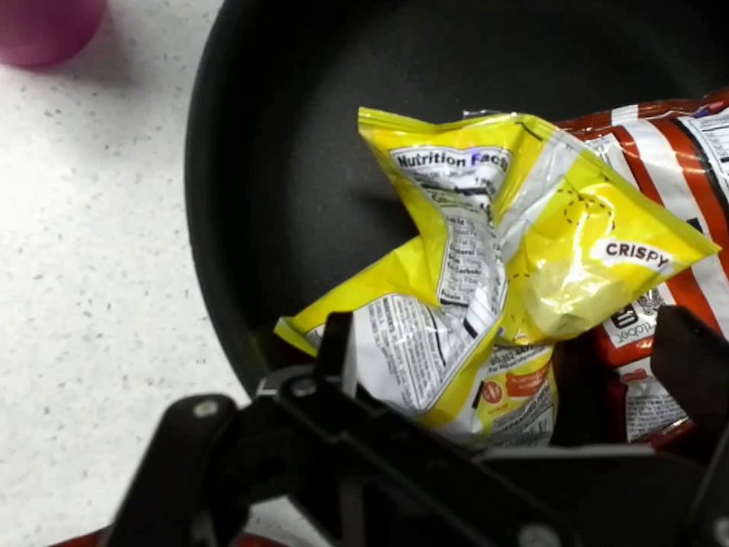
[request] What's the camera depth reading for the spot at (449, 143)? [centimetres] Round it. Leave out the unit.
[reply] 19
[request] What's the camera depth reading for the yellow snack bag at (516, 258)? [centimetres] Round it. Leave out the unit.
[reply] 19
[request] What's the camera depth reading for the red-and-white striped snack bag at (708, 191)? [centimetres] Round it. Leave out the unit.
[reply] 21
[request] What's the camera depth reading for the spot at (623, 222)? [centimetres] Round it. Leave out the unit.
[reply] 18
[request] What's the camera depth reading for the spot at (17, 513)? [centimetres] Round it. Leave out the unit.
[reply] 23
